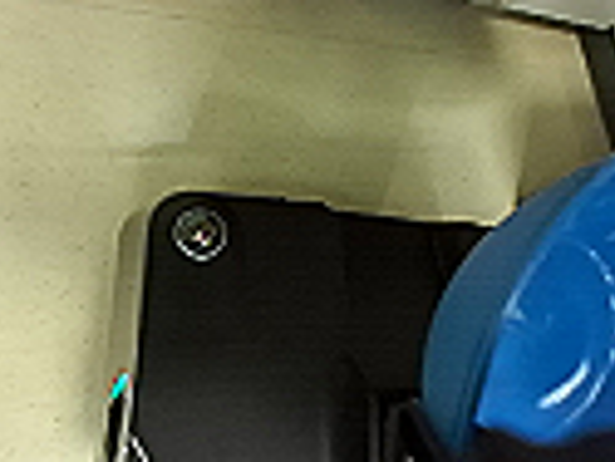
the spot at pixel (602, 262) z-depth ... 16.7 cm
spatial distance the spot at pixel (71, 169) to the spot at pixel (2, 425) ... 39.8 cm
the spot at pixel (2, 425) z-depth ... 67.7 cm
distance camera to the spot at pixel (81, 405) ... 70.7 cm
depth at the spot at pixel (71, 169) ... 78.8 cm
